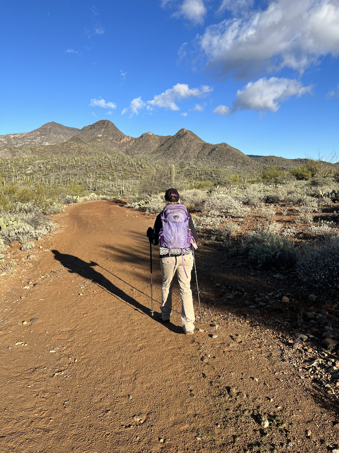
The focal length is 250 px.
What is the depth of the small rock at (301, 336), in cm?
335.7
